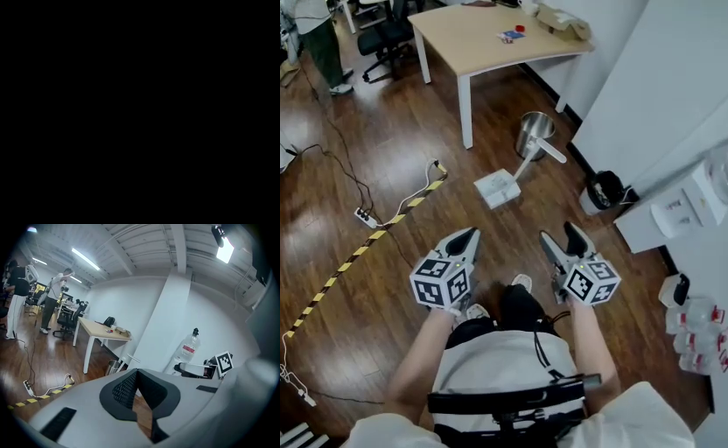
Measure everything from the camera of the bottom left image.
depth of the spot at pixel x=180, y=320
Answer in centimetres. 101.4 cm
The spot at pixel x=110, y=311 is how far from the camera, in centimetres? 219.4 cm
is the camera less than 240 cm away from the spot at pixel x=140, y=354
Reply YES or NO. YES
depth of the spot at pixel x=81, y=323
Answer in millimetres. 1008 mm
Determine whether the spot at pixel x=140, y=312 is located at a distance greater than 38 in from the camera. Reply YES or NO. YES
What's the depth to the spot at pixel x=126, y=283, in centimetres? 209.5 cm
